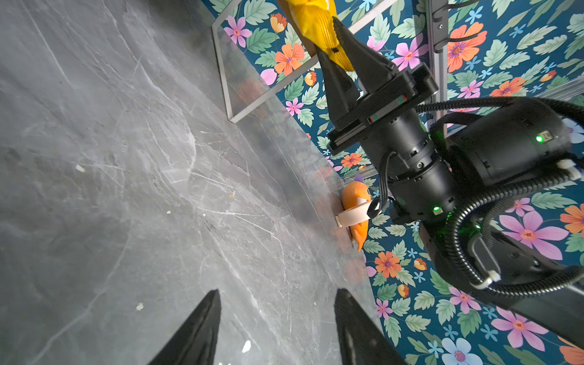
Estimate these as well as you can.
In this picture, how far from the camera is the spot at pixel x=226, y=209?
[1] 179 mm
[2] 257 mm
2
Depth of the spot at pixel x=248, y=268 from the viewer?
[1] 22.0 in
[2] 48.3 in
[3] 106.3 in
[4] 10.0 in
4
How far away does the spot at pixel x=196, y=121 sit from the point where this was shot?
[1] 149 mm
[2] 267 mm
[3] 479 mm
2
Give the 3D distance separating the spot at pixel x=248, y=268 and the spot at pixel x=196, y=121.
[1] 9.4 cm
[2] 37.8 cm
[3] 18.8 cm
3
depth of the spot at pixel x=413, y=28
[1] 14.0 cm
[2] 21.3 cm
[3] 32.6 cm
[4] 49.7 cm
4
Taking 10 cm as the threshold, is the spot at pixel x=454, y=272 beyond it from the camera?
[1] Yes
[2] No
1
